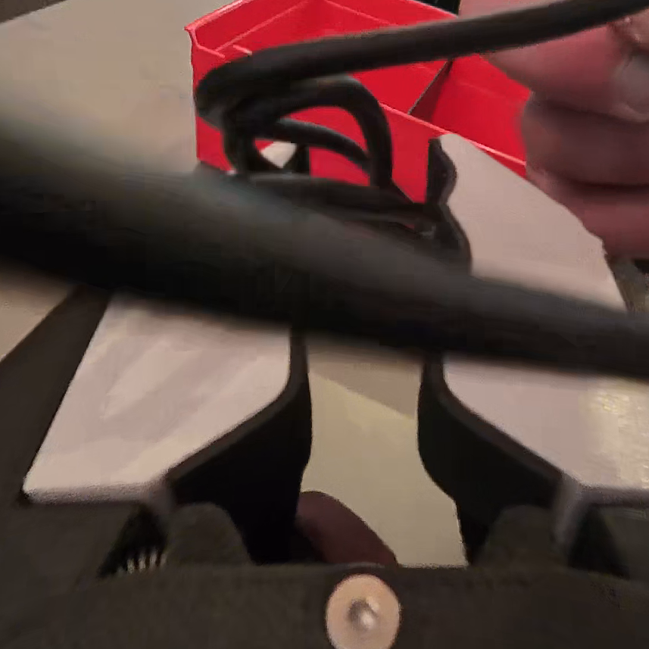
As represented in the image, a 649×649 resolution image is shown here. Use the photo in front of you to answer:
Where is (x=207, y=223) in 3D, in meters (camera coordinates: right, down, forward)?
(-0.010, -0.010, 0.054)

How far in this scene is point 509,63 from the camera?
0.12m

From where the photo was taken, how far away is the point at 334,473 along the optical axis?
0.30 metres

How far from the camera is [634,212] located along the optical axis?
14.7 cm

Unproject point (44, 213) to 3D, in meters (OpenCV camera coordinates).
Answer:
(-0.021, -0.009, 0.048)

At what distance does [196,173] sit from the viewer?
425 mm

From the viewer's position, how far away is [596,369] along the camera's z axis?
0.08 metres

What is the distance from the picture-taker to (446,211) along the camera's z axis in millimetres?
99

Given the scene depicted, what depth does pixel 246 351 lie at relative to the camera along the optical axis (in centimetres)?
8.1

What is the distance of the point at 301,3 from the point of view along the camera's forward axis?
0.48 m

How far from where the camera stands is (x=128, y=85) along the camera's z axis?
487 mm
